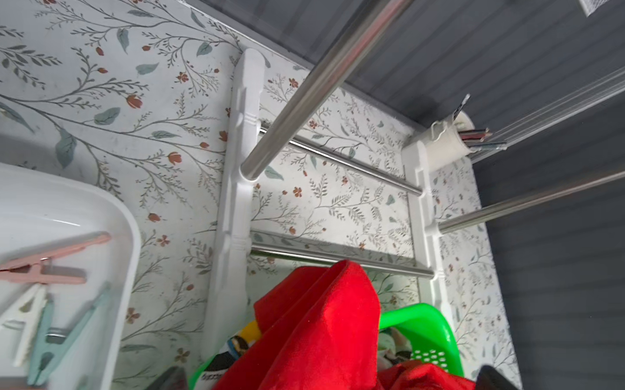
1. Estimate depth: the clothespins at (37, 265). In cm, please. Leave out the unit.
25
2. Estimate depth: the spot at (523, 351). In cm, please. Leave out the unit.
66
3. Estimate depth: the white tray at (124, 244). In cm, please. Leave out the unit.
28
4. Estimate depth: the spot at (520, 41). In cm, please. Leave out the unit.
55
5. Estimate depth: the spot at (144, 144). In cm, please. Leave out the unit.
35
